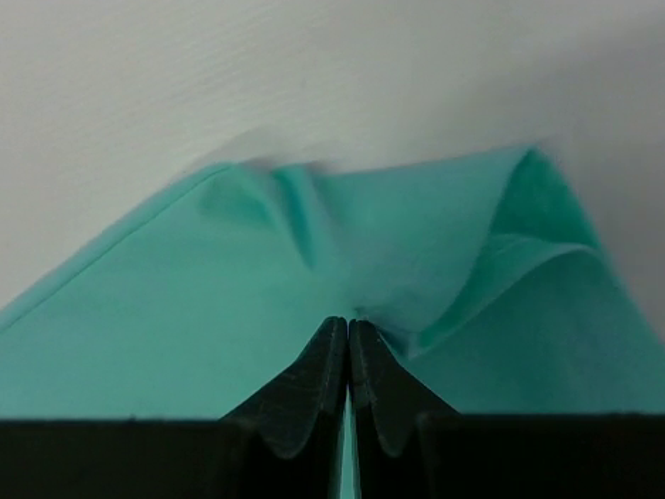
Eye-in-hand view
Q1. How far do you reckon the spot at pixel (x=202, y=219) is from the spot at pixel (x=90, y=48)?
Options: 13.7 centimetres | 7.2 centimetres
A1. 7.2 centimetres

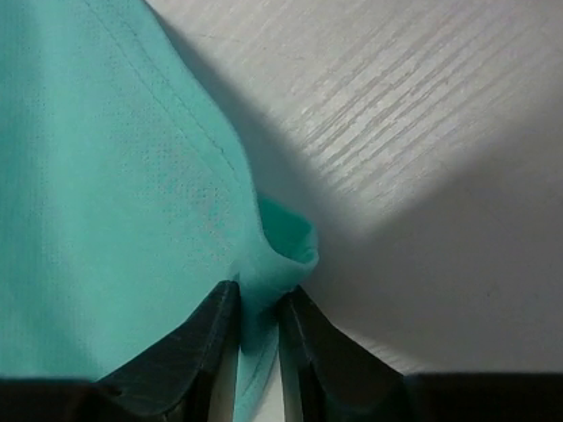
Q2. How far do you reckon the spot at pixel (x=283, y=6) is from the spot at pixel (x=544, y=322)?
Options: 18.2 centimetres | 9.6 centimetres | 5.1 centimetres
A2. 9.6 centimetres

